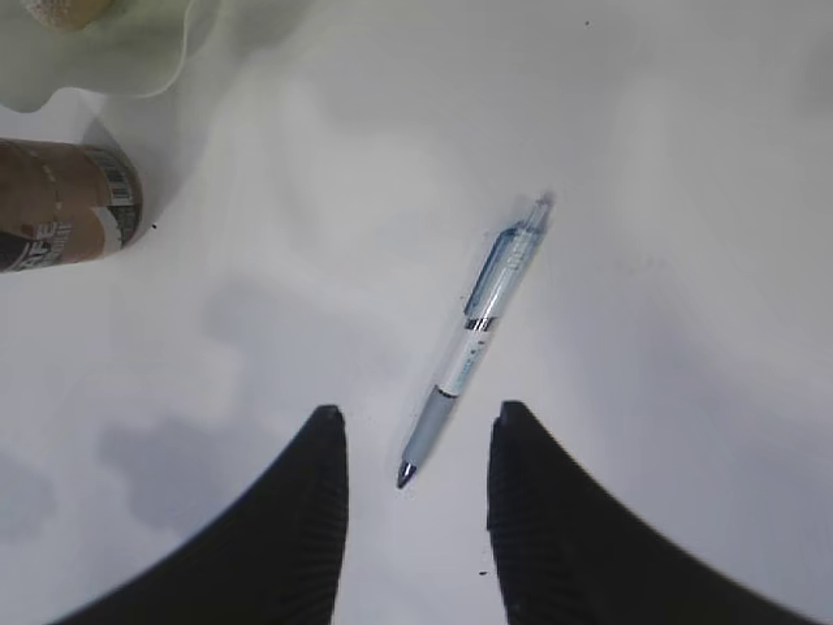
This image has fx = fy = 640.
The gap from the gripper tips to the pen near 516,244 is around 16.0 cm.
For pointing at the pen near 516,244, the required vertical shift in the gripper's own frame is down.
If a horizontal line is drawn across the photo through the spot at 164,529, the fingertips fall above it.
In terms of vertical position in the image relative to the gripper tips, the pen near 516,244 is further up.
